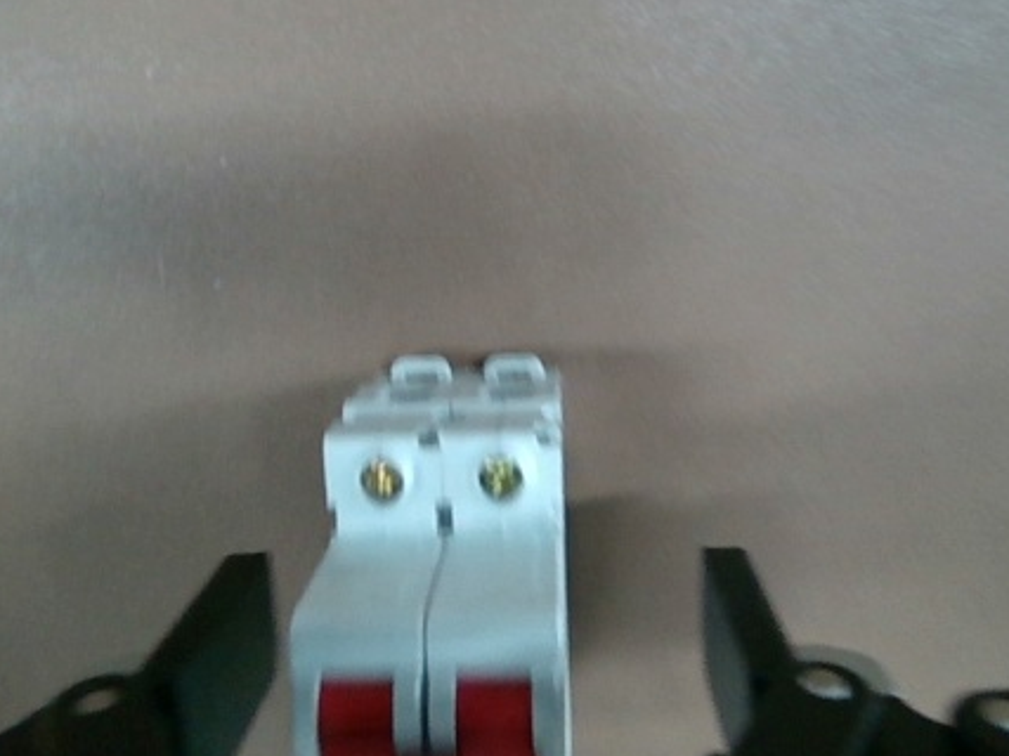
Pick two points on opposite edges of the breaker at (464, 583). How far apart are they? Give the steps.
Actual span ≈ 3.5 cm
Endpoints: (310, 583), (563, 583)
Apparent span = 563 - 310 = 253 px
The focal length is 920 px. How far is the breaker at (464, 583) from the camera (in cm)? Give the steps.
Depth = focal length · actual span / apparent span = 920 · 3.5 / 253 = 12.7 cm
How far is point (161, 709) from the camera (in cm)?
11.5
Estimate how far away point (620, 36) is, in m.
0.166
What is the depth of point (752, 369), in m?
0.175
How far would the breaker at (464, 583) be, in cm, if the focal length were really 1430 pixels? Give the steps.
Depth = focal length · actual span / apparent span = 1430 · 3.5 / 253 = 19.8 cm
